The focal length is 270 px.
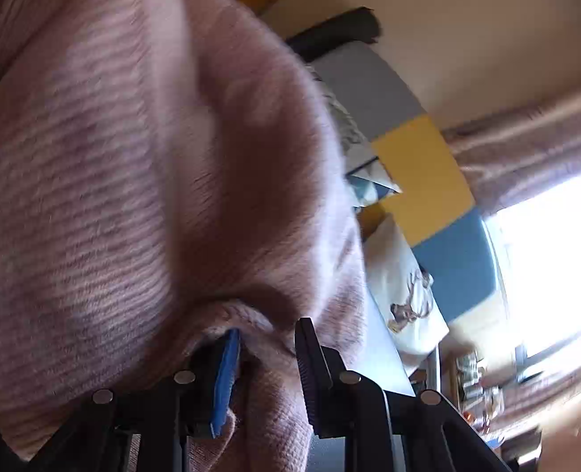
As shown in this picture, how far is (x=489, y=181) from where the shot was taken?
0.853 meters

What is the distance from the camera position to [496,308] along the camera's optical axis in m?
1.083

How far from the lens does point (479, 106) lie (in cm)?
86.3

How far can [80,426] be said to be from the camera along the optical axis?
41 mm

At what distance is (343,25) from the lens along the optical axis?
0.807 meters

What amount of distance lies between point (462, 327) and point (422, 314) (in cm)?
67.2

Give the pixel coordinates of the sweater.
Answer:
(95, 165)

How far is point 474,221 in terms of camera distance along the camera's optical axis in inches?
32.60

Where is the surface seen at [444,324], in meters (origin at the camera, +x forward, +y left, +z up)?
(0.799, -0.535, -0.291)

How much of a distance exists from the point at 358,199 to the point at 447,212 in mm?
345

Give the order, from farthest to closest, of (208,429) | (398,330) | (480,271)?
(480,271)
(398,330)
(208,429)

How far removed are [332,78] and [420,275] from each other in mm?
693

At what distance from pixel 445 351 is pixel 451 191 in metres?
0.897

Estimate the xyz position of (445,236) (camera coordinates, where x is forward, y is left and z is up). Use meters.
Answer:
(0.843, -0.539, 0.006)

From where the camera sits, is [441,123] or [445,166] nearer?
[445,166]

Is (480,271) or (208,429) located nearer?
(208,429)

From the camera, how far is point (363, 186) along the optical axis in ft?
2.488

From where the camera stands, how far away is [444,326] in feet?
2.623
